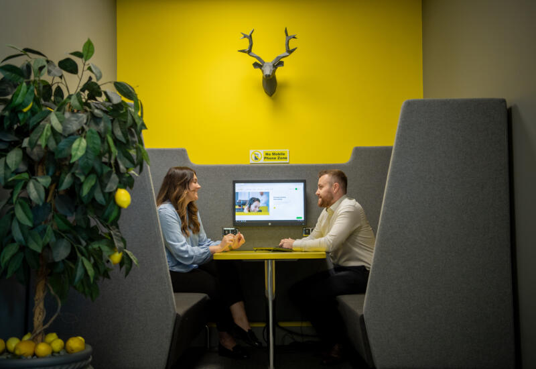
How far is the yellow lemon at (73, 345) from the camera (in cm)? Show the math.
Edges: (64, 345), (85, 345)
True span ~ 6.9 cm
Apparent span = 85 - 64 = 21 px
Focal length ~ 480 px
Depth = focal length * true span / apparent span = 480 * 6.9 / 21 = 157.7 cm
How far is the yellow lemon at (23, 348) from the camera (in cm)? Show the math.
Edges: (14, 348), (35, 348)
True span ~ 6.4 cm
Apparent span = 35 - 14 = 21 px
Depth = focal length * true span / apparent span = 480 * 6.4 / 21 = 146.3 cm
